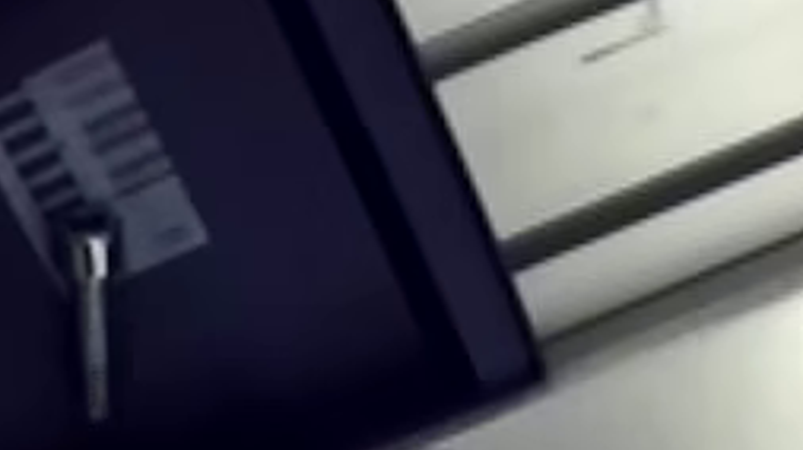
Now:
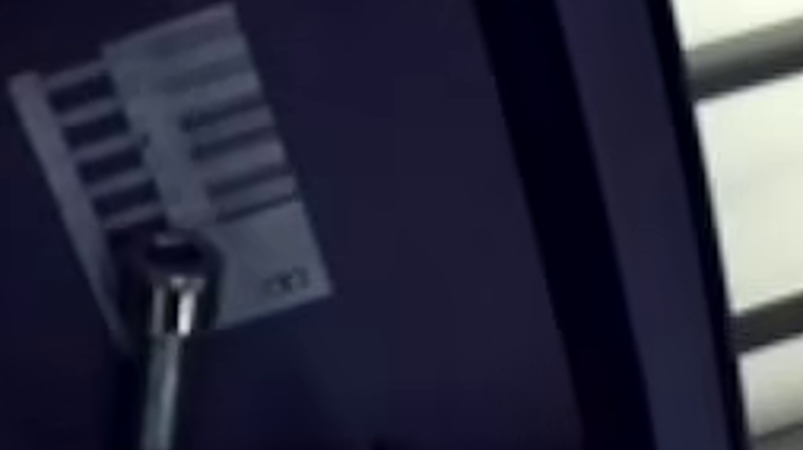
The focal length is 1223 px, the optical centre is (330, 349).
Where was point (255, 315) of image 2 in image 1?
[157, 261]
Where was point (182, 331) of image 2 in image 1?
[99, 275]
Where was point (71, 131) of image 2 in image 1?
[8, 142]
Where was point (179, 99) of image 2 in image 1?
[80, 111]
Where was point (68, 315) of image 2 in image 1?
[24, 274]
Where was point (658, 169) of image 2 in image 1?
[411, 121]
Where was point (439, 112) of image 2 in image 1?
[265, 99]
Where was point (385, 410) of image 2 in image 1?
[263, 323]
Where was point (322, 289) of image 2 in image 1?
[201, 239]
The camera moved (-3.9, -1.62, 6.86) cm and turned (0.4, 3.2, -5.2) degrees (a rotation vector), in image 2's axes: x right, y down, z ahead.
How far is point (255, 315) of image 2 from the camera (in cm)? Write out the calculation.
Same point in image 1: (157, 261)
Lens distortion: small
With the camera's turn undone = (157, 261) rotated by (-0.4, -3.2, 5.2) degrees = (95, 250)
Shift in x = 95 - 255 = -160 px
Pixels from centre = 95 - 330 = -235 px
Depth = (focal length × move right - pixels from centre × move ahead) / shift = (1223 × (-3.9) - (-235) × 6.86) / (-160) = (-4769.7 - (-1612.1)) / (-160) = -3157.6 / (-160) = 19.7 cm
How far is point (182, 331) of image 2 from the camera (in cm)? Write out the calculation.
Same point in image 1: (99, 275)
Lens distortion: small
With the camera's turn undone = (99, 275) rotated by (-0.4, -3.2, 5.2) degrees = (35, 259)
Shift in x = 35 - 182 = -147 px
Pixels from centre = 35 - 330 = -295 px
Depth = (focal length × move right - pixels from centre × move ahead) / shift = (1223 × (-3.9) - (-295) × 6.86) / (-147) = (-4769.7 - (-2023.7)) / (-147) = -2746 / (-147) = 18.7 cm
